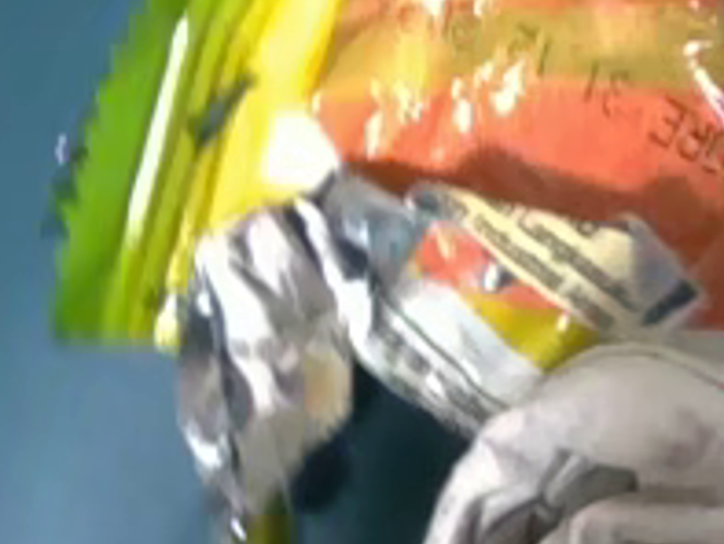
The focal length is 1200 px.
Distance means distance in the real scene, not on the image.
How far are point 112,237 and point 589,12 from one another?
0.048 meters

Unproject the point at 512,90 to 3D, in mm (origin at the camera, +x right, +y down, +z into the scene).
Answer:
(12, -14, 95)

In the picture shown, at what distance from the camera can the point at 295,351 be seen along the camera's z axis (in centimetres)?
10.6

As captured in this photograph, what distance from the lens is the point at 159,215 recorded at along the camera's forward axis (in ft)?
0.367

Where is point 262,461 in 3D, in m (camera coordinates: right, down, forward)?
(-0.008, 0.017, 0.108)

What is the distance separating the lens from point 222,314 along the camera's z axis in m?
0.109

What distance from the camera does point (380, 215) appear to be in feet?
0.329

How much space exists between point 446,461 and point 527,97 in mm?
33

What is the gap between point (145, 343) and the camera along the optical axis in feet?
0.367

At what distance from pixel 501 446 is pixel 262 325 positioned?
26 millimetres

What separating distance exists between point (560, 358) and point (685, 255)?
0.013 m

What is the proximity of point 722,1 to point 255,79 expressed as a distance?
0.041 metres

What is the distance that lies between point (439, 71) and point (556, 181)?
1.4 cm

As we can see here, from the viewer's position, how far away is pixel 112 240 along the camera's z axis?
0.114 meters

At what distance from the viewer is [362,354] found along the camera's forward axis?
103 millimetres

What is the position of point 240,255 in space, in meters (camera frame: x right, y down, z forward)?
(-0.010, -0.001, 0.108)

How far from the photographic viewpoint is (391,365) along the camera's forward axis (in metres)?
0.101

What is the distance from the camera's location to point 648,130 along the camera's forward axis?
0.091 m
